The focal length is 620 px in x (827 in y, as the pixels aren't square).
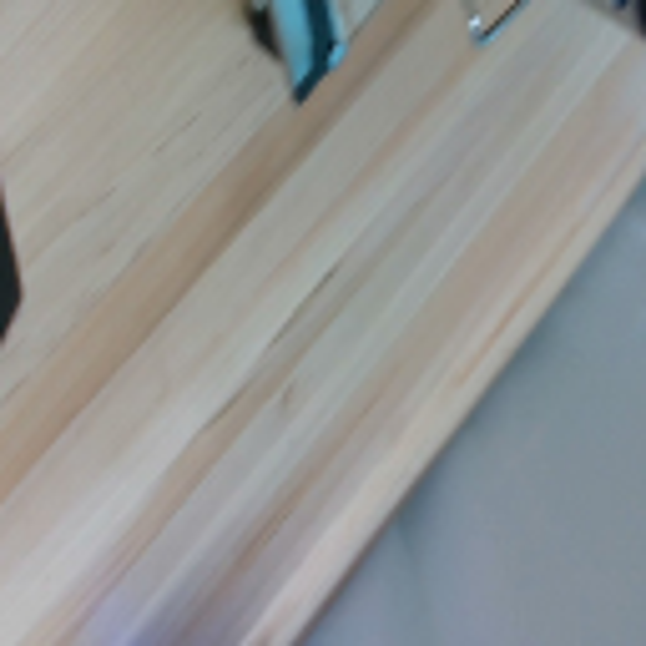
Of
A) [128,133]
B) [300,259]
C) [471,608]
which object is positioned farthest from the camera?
[471,608]

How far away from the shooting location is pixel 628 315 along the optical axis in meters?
0.644

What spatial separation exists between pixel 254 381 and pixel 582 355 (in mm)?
380

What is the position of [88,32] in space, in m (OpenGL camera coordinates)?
(-0.096, 0.088, -0.256)

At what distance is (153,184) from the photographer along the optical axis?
30.5 centimetres

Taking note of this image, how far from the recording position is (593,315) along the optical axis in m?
0.652

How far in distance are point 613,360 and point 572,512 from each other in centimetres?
12.6

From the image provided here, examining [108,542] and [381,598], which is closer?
[108,542]

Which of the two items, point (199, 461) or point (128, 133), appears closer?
point (128, 133)

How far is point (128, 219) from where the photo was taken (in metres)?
0.304

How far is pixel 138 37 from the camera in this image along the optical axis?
27.1cm

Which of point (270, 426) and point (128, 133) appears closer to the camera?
point (128, 133)

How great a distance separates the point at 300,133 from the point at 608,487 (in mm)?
410

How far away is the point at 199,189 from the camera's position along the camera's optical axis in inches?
12.70

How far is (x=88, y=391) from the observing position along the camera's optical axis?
1.078 feet

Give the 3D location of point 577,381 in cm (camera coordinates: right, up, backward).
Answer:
(25.3, -4.5, -62.6)

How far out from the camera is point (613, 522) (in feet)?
1.874

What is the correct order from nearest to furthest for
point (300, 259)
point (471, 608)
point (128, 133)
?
point (128, 133) → point (300, 259) → point (471, 608)

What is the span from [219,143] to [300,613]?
1.226 feet

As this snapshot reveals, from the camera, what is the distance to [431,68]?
1.297ft

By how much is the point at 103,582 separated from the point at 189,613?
0.291 ft

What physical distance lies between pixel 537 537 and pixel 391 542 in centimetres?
13.6

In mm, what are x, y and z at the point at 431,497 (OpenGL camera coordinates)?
(107, -131, -619)
